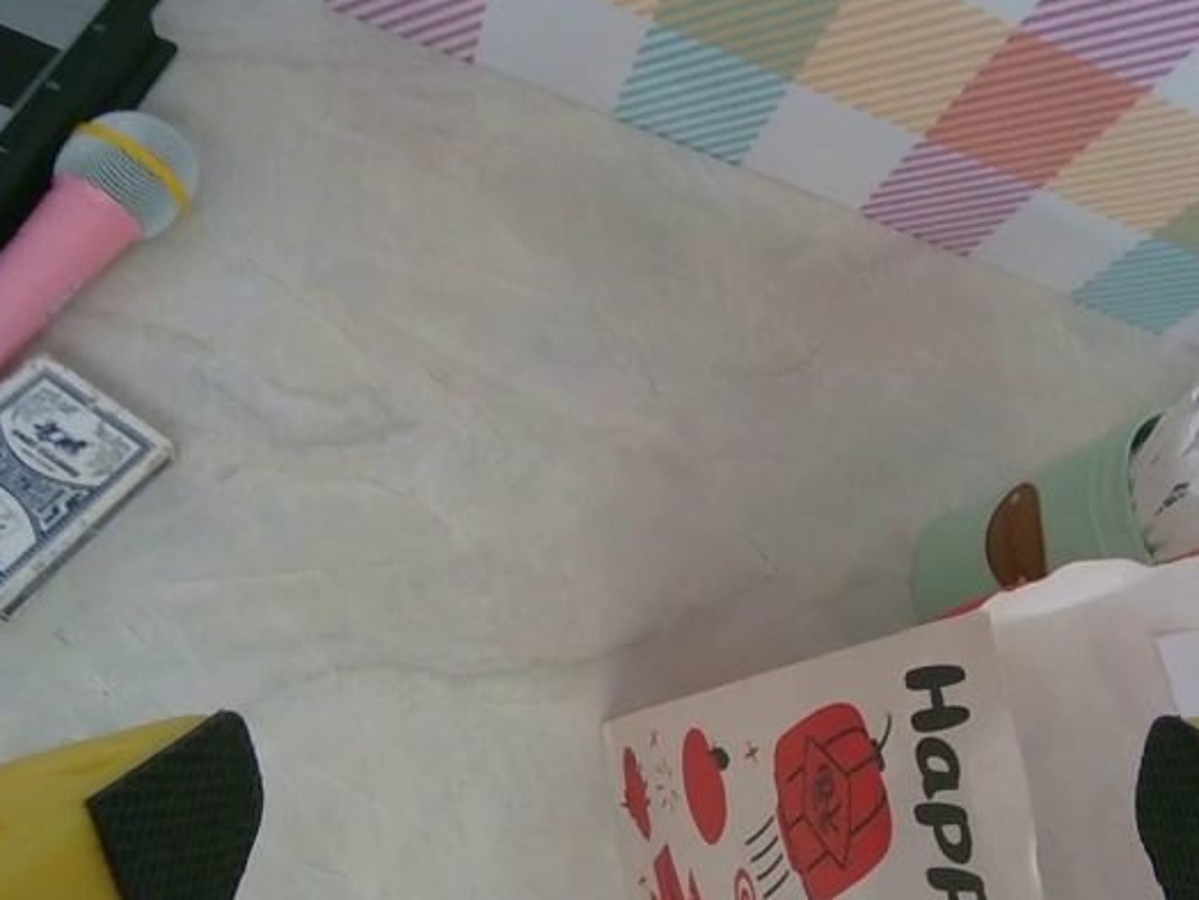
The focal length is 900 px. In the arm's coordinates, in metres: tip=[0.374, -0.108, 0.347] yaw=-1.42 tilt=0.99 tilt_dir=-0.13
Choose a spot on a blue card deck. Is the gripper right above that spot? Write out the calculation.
Blue card deck: at (53, 484)
Spot straight below the gripper: (379, 858)
Gap right in the picture ≈ -0.146 m
Gap up in the picture ≈ 0.132 m
Picture right, in the arm's axes = (cos(yaw), sin(yaw)) = (cos(-1.42), sin(-1.42)) = (0.150, -0.989)
Picture up, in the arm's axes = (-sin(yaw), cos(yaw)) = (0.989, 0.150)
Move = gap right × picture right + gap up × picture up = -0.146 × (0.150, -0.989) + 0.132 × (0.989, 0.150) = (0.109, 0.164) m
Target = tip + move = (0.374, -0.108) + (0.109, 0.164) = (0.483, 0.056) m
Distance to move = √(0.109² + 0.164²) = 0.197 m
Lined up (within 0.02 m)? 0.197 ≥ 0.02, so no
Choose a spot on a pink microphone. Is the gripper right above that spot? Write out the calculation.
Pink microphone: at (65, 230)
Spot straight below the gripper: (379, 858)
Gap right in the picture ≈ -0.166 m
Gap up in the picture ≈ 0.236 m
Picture right, in the arm's axes = (cos(yaw), sin(yaw)) = (cos(-1.42), sin(-1.42)) = (0.150, -0.989)
Picture up, in the arm's axes = (-sin(yaw), cos(yaw)) = (0.989, 0.150)
Move = gap right × picture right + gap up × picture up = -0.166 × (0.150, -0.989) + 0.236 × (0.989, 0.150) = (0.209, 0.200) m
Target = tip + move = (0.374, -0.108) + (0.209, 0.200) = (0.583, 0.092) m
Distance to move = √(0.209² + 0.200²) = 0.289 m
Lined up (within 0.02 m)? 0.289 ≥ 0.02, so no
